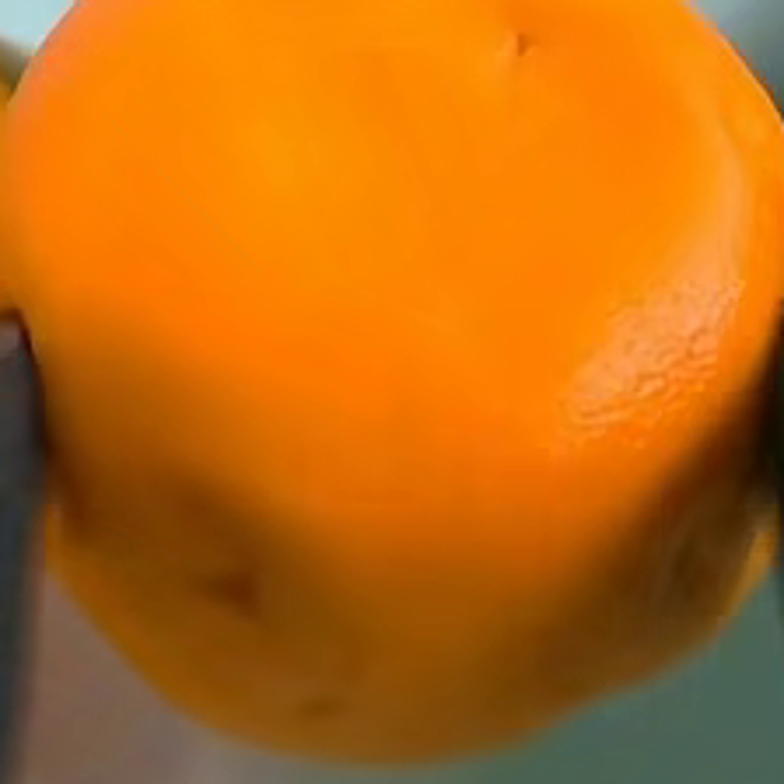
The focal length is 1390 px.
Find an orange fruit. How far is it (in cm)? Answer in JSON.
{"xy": [390, 316], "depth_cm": 8.9}
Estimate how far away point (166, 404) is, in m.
0.091
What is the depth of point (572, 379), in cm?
8.9
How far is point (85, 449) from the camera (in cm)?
9.6
